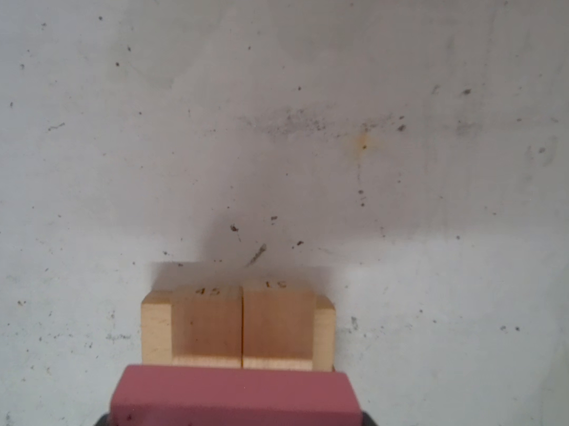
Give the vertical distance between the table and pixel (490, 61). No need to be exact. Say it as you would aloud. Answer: Zero millimetres
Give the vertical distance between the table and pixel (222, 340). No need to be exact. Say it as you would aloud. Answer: Twenty-eight millimetres
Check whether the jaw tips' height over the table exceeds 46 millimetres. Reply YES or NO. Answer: YES
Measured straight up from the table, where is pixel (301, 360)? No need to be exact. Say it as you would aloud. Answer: Twenty-nine millimetres
